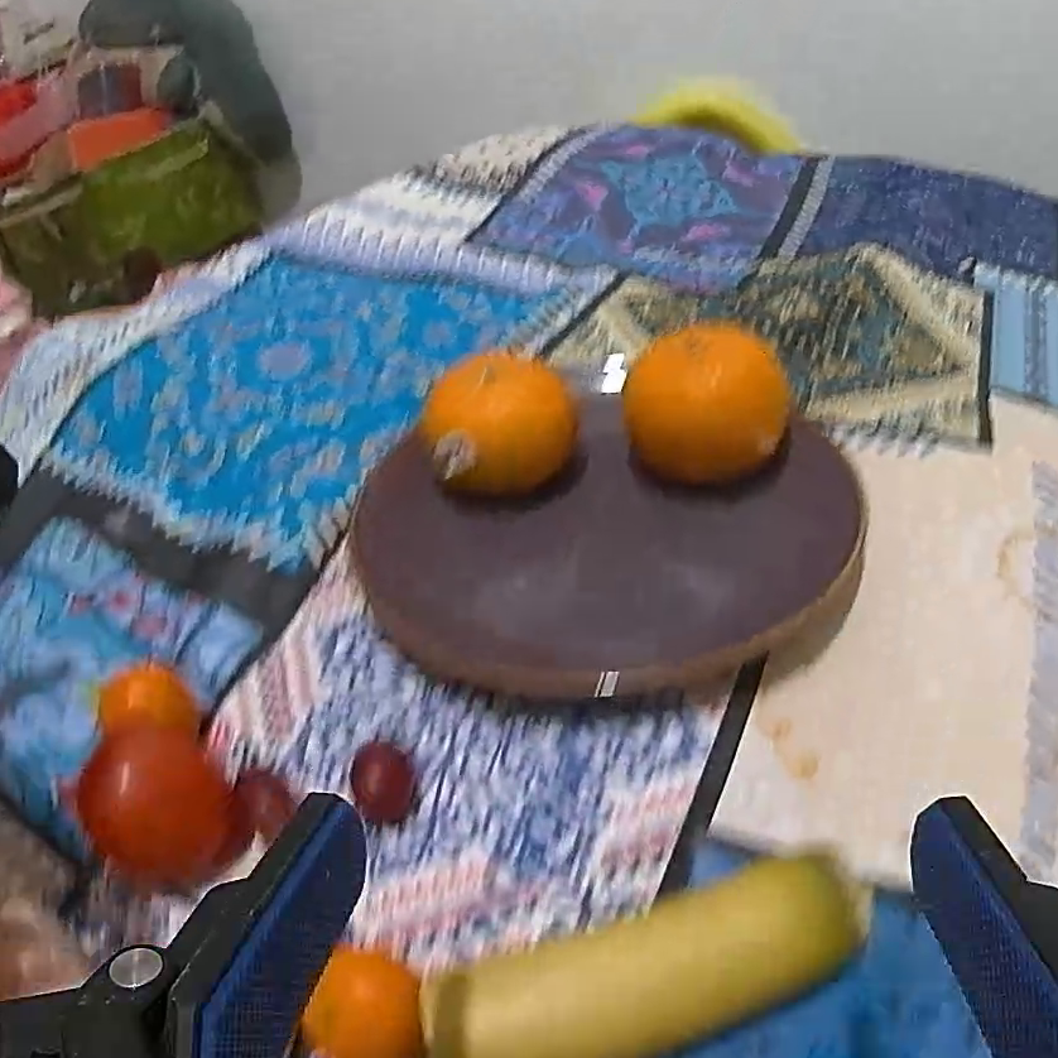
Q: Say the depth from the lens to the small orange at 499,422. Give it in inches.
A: About 11.2 inches.
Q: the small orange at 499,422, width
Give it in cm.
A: About 6.2 centimetres.
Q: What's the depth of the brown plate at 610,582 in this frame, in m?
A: About 0.279 metres.
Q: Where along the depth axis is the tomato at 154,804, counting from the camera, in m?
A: About 0.182 metres.
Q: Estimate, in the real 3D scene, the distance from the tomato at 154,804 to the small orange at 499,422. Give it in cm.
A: About 18.0 centimetres.
